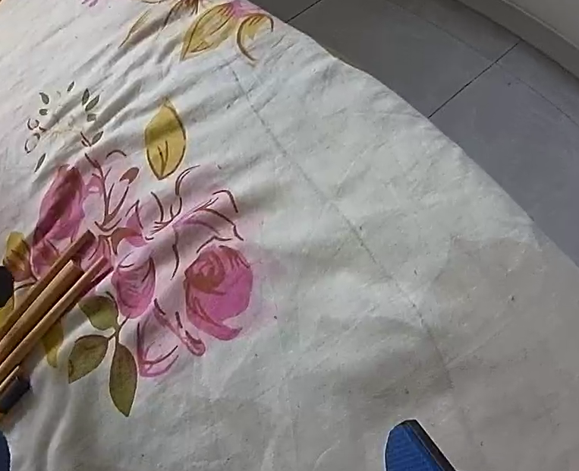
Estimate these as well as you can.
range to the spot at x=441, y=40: 640mm
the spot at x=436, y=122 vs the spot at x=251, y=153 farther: the spot at x=436, y=122
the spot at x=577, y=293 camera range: 156mm
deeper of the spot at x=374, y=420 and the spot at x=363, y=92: the spot at x=363, y=92
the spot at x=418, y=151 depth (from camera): 196mm
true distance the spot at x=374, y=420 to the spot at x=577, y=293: 94mm
